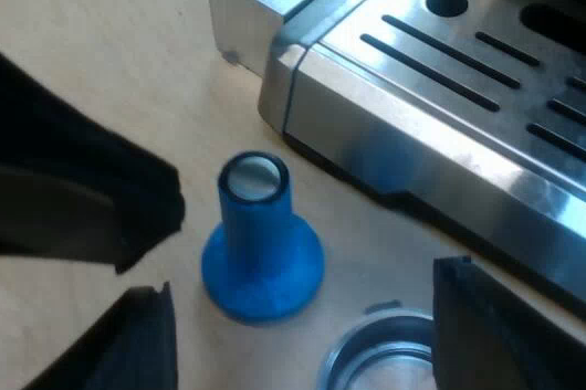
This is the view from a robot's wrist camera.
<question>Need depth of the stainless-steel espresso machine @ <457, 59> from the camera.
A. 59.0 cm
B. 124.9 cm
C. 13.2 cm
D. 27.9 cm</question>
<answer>D.</answer>
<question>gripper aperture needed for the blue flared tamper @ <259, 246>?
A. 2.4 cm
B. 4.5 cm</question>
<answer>B.</answer>
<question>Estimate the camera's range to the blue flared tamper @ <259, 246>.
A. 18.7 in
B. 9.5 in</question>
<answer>B.</answer>
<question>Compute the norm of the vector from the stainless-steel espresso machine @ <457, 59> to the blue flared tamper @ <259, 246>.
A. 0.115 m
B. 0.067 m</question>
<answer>A.</answer>
